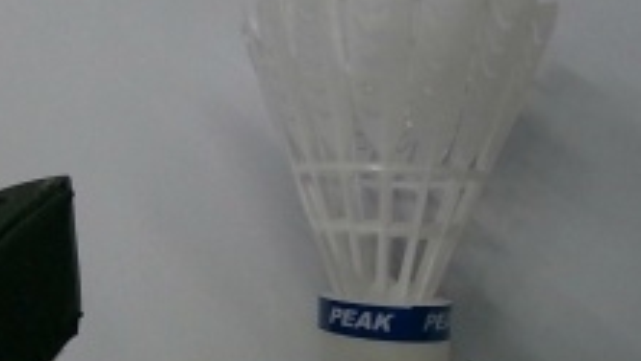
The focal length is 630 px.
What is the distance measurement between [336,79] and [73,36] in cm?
11.4

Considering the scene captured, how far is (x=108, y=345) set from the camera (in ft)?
0.491

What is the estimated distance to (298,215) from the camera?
0.485 ft

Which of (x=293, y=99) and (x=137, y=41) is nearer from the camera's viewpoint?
(x=293, y=99)

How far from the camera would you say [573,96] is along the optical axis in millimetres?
141

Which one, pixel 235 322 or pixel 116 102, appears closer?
pixel 235 322

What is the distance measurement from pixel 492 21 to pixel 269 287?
0.076m

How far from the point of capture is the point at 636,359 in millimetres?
120

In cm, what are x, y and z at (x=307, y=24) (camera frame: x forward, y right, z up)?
(10.8, -0.2, 2.7)

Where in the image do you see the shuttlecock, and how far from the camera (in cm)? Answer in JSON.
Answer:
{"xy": [391, 194], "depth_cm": 10.9}

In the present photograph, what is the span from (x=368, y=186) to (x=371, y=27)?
0.091 ft

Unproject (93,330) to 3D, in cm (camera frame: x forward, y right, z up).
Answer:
(15.2, -5.5, -3.6)

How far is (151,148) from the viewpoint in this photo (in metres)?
0.165

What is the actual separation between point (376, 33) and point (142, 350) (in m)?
0.093

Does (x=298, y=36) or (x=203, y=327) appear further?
(x=203, y=327)

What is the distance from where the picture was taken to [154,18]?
0.181m

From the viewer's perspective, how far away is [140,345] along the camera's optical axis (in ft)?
0.484

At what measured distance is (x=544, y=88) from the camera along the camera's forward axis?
14.3 centimetres
